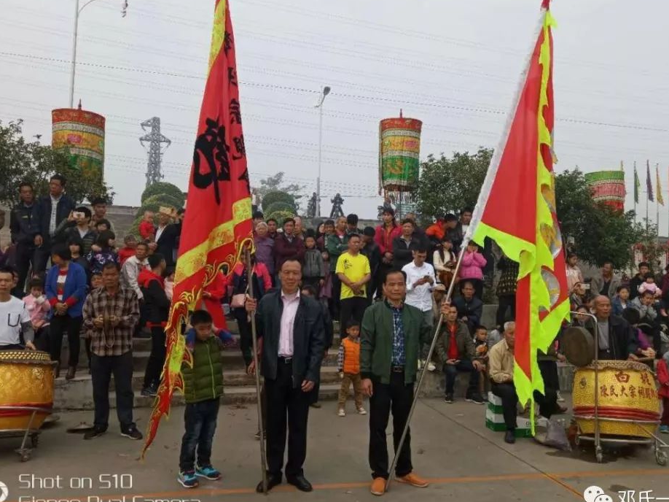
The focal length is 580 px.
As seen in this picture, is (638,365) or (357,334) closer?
(638,365)

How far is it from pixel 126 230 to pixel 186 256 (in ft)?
86.4

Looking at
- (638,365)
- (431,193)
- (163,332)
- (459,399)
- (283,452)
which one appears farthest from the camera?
(431,193)

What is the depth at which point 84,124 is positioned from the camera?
676 inches

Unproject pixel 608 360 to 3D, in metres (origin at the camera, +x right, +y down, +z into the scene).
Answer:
(2.87, 1.14, 6.08)

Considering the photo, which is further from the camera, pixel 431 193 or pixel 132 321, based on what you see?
pixel 431 193

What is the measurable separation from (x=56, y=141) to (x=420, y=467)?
51.4 feet

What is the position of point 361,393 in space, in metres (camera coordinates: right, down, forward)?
(0.34, 1.80, 7.39)

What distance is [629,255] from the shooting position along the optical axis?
19397mm

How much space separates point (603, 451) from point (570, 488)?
4.50 ft

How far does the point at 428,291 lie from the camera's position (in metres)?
8.54

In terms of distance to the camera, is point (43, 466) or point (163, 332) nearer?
point (43, 466)

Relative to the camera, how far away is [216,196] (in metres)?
4.67

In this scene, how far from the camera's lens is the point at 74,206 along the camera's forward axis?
8.84 meters

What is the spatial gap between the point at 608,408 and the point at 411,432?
2.05 m

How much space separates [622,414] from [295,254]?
17.2 ft

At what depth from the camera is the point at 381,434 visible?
4722 millimetres

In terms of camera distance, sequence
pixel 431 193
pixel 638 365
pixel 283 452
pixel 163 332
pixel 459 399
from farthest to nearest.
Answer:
pixel 431 193 > pixel 459 399 > pixel 163 332 > pixel 638 365 > pixel 283 452

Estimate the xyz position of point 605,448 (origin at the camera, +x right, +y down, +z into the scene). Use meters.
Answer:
(2.83, 2.05, 6.05)

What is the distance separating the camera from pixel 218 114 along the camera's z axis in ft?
15.7

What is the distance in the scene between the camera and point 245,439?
6.06 metres

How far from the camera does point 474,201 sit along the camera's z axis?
18.4 meters

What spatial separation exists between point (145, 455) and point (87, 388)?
210 cm
